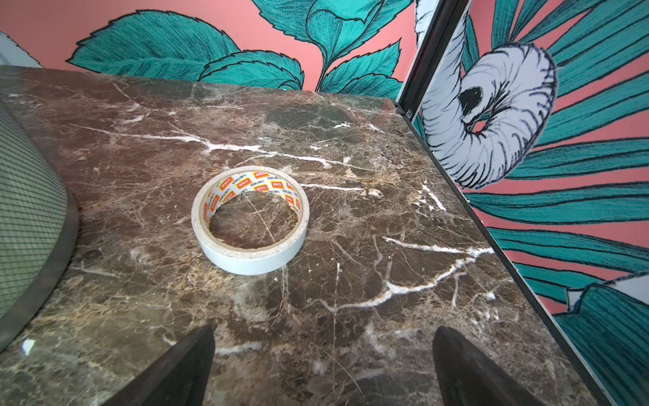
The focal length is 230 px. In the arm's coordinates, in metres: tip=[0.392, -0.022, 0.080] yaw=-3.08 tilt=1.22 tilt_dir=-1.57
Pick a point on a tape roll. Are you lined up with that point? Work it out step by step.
Tape roll: at (249, 219)
Spot straight below the gripper: (303, 372)
Error right in the image ~ -0.054 m
Error up in the image ~ 0.106 m
Image right, in the arm's axes = (cos(yaw), sin(yaw)) = (cos(-3.08), sin(-3.08)) = (-0.998, -0.062)
Image up, in the arm's axes = (-sin(yaw), cos(yaw)) = (0.062, -0.998)
Move = error right * image right + error up * image up = -0.054 * (-0.998, -0.062) + 0.106 * (0.062, -0.998) = (0.060, -0.102) m
Target = tip + move = (0.392, -0.022) + (0.060, -0.102) = (0.452, -0.124) m
Length of the move = sqrt(0.060**2 + (-0.102)**2) = 0.118 m
Lined up (within 0.02 m)? 0.118 >= 0.02, so no
